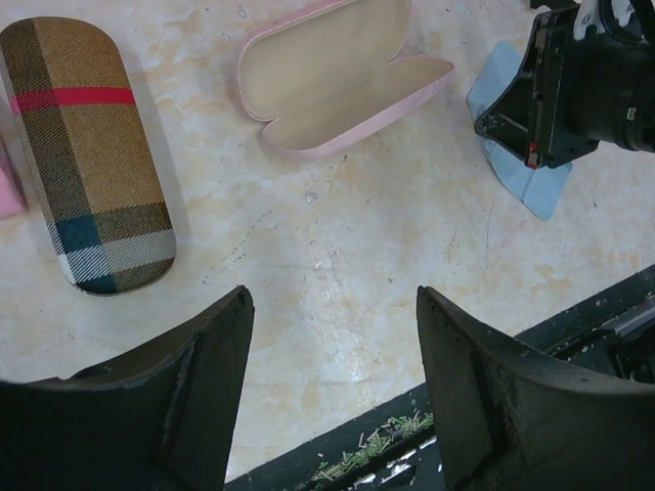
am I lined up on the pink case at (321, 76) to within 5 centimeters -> Yes
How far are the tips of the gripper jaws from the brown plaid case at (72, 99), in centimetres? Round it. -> 18 centimeters
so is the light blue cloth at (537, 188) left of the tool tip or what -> No
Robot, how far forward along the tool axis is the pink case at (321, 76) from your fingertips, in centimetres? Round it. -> 21 centimeters
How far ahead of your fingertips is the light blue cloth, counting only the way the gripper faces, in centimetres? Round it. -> 21 centimeters
